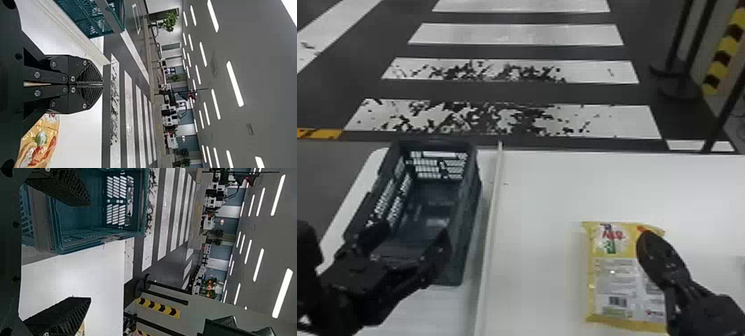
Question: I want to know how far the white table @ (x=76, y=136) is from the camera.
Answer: It's roughly 0.46 m from the lens.

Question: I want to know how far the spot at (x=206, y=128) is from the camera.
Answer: It's roughly 9.15 m from the lens.

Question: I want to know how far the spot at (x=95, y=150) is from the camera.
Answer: It's roughly 0.54 m from the lens.

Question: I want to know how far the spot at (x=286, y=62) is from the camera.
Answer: It's roughly 2.15 m from the lens.

